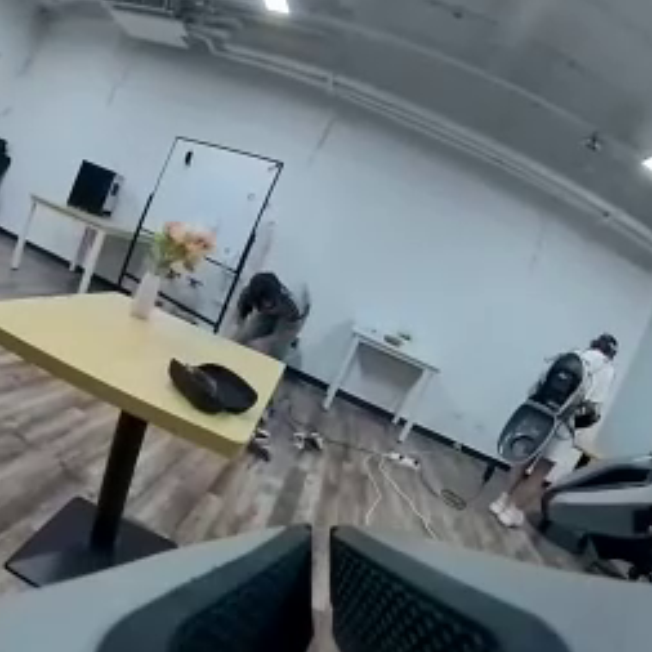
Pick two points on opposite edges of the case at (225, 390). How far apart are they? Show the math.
Physical size ≈ 16.0 cm
Opposite edges: (174, 384), (256, 394)
Apparent size = sqrt((256 - 174)^2 + (394 - 384)^2) = 83 px
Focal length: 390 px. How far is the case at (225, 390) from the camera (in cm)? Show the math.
Distance from the camera = focal length * physical size / apparent size = 390 * 16.0 / 83 = 75.2 cm
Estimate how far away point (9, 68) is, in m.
3.86
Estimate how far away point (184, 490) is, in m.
1.58
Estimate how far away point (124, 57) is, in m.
3.98
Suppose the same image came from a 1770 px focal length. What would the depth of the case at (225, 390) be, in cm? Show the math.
Distance from the camera = focal length * physical size / apparent size = 1770 * 16.0 / 83 = 341.2 cm
